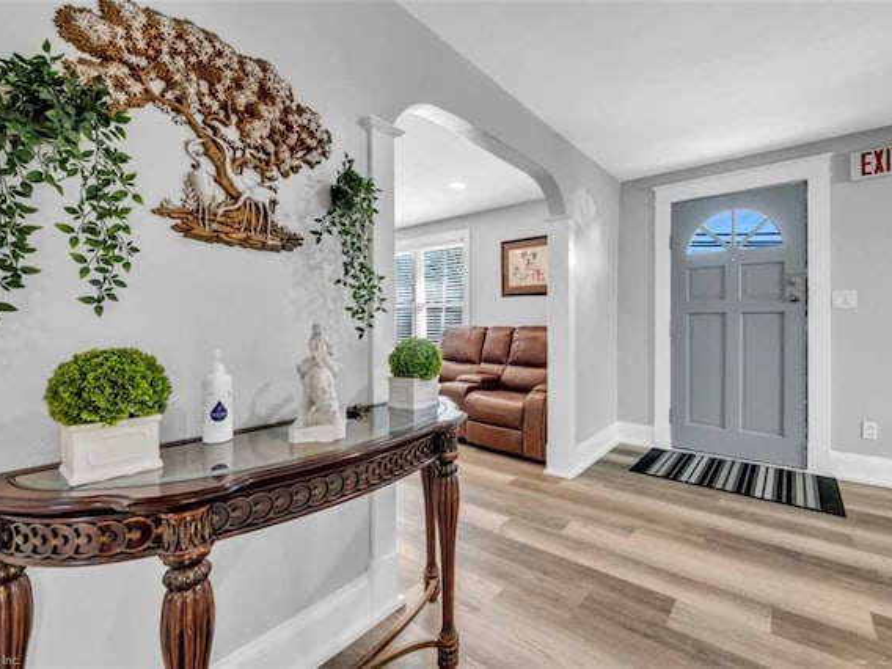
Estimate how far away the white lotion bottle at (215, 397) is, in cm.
109.5
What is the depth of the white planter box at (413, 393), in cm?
147.7
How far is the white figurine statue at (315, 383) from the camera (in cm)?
114.0
